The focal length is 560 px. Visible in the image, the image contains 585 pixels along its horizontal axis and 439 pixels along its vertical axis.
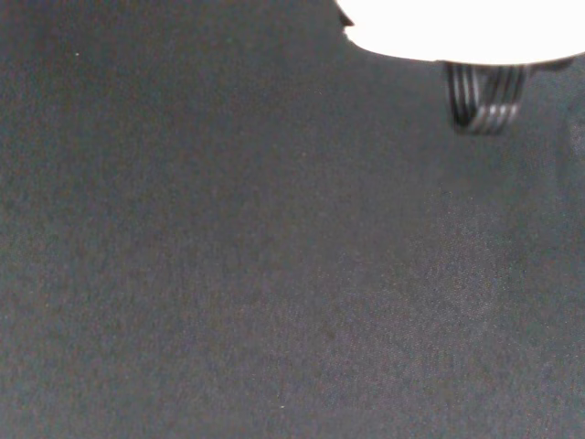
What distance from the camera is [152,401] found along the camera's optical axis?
0.789 ft

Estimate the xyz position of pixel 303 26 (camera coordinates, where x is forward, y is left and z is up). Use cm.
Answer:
(22.4, -0.4, 7.7)

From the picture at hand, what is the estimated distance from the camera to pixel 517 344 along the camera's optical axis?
241mm

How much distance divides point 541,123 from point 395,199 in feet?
0.219

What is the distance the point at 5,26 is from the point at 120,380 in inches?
5.93

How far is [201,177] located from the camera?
0.230 m

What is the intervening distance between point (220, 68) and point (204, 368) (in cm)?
12.6

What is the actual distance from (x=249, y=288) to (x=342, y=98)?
0.088 metres

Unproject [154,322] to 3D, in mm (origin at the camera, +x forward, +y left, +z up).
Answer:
(237, 60, -43)

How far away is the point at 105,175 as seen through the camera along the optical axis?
229 millimetres

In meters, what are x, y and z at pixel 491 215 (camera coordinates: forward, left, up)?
(0.235, -0.082, 0.002)

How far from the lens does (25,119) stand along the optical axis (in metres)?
0.226

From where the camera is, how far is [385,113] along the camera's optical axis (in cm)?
22.9

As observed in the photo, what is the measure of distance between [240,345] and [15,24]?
15.8 centimetres

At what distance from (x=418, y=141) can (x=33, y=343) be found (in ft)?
0.595

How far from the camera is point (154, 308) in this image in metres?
0.236

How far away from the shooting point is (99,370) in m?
0.238

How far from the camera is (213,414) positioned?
0.794ft
